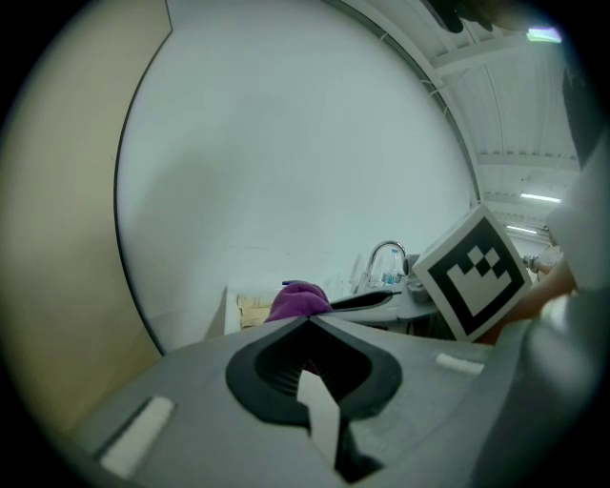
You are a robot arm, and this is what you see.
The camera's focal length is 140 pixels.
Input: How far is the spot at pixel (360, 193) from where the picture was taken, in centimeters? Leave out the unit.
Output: 55.1
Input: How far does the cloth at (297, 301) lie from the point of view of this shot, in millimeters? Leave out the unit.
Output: 148
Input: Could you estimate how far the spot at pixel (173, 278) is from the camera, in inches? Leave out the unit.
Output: 13.0
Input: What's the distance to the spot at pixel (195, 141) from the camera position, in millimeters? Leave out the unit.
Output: 292
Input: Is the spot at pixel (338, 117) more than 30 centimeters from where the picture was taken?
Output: yes
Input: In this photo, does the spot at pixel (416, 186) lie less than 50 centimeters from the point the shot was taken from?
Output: no
